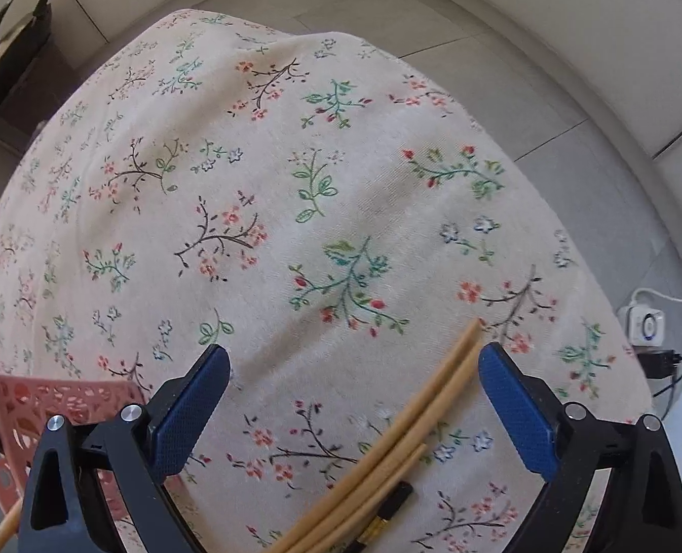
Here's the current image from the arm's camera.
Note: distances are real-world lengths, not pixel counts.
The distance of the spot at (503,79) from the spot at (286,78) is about 20.2 inches.
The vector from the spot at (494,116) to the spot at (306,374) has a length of 20.5 inches.
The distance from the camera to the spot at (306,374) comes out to 5.3 inches.
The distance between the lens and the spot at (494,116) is 17.3 inches.
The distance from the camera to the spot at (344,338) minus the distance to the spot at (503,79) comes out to -12.6 inches.
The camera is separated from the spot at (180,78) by 6.9 inches.
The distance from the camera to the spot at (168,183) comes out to 6.4 inches.
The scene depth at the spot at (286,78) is 6.7 inches.
